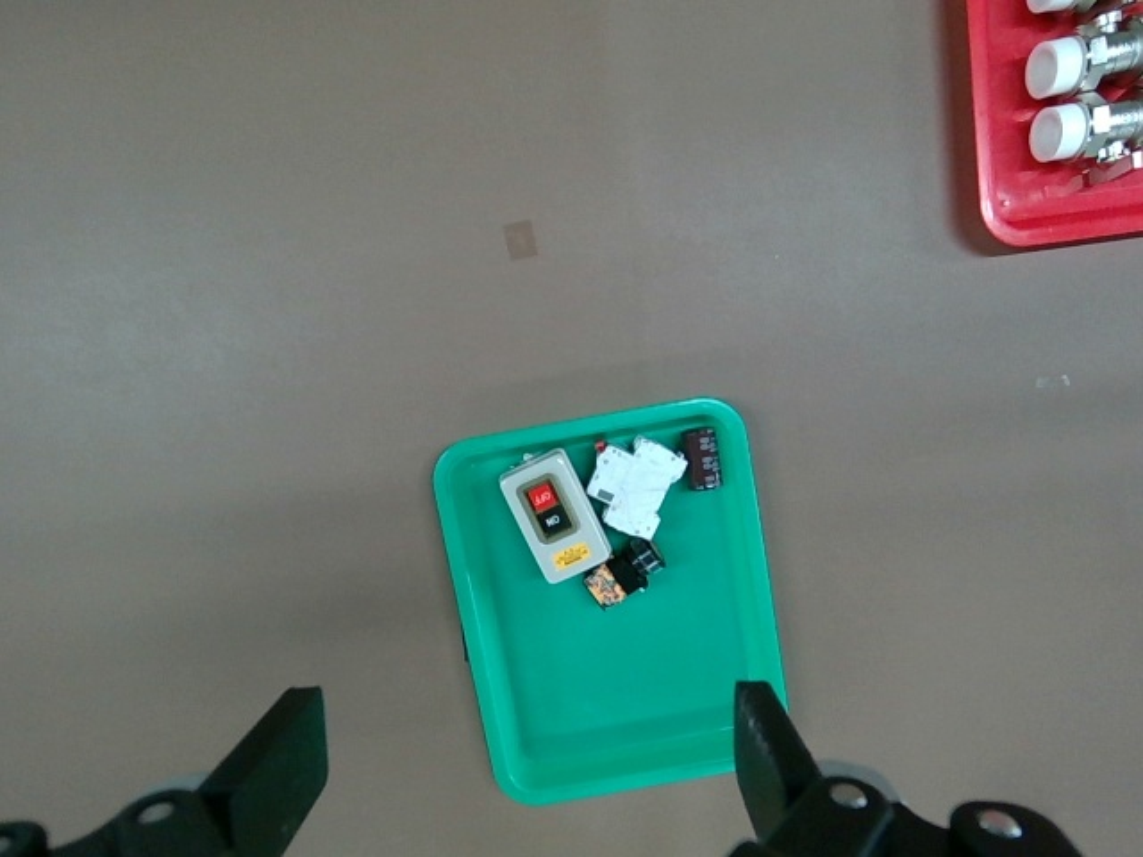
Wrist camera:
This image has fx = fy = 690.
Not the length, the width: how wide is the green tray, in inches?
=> 10.5 inches
